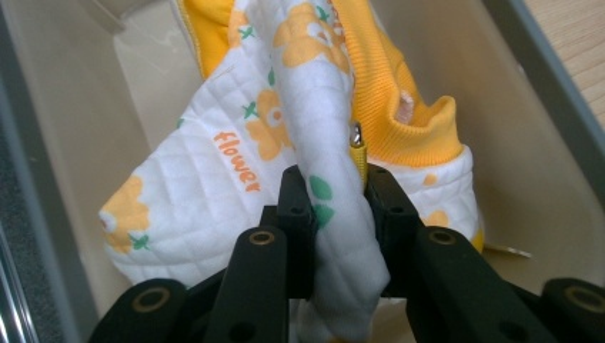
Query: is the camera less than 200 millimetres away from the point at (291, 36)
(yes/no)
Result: yes
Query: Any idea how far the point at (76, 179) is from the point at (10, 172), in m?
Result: 0.023 metres
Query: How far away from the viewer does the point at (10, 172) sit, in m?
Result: 0.110 metres
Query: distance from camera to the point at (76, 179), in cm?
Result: 13.2 centimetres
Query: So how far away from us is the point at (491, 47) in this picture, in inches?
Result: 5.1 inches
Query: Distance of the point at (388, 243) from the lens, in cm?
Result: 7.9 centimetres
